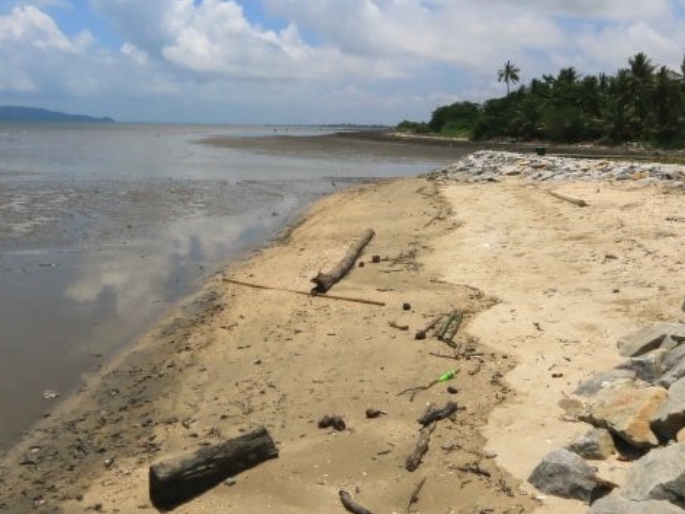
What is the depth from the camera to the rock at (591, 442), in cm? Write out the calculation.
Opposite edges: (564, 448), (616, 447)
True span parallel to the image plane ≈ 38.0 cm
Apparent span = √((616 - 564)² + (448 - 447)²) = 52 px
Focal length ≈ 780 px
Depth = focal length × true span / apparent span = 780 × 38.0 / 52 = 570.0 cm
